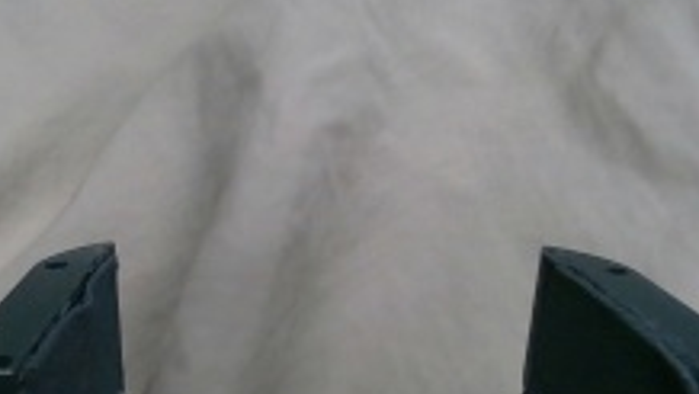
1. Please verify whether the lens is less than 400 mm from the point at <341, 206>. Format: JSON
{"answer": true}
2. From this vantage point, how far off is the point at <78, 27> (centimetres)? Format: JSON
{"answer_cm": 18.1}
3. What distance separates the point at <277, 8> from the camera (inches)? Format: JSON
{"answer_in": 7.5}
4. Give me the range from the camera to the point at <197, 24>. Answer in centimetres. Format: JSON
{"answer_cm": 18.7}
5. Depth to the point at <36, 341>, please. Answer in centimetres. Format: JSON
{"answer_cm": 6.8}
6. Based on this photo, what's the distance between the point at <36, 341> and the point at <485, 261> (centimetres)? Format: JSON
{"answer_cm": 11.1}
